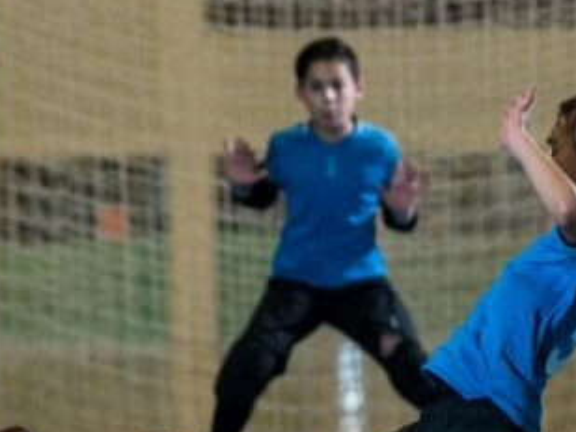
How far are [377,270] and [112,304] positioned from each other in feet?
20.7

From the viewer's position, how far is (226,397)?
15559mm

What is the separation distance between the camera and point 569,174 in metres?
9.45

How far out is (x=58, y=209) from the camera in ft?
68.3

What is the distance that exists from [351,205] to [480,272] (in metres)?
4.70

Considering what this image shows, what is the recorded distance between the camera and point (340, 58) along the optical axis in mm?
15081

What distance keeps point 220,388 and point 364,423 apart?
4.47 m

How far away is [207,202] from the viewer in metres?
20.4

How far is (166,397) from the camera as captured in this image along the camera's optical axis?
2055 cm

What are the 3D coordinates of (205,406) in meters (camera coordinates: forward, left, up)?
(19.93, 0.37, -0.86)

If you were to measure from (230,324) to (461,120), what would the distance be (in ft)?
4.77

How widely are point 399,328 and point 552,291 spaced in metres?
5.75

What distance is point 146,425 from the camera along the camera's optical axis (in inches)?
776

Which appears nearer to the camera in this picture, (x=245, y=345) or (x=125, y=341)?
(x=245, y=345)

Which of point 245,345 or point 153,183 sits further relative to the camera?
point 153,183

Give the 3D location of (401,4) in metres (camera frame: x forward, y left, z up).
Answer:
(21.33, -0.55, 1.02)

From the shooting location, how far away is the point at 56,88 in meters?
20.8

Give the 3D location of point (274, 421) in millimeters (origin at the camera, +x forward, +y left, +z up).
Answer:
(20531, 61, -960)

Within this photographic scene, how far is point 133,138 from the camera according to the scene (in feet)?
71.6

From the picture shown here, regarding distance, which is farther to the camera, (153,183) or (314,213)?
(153,183)

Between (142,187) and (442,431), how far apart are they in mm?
11728
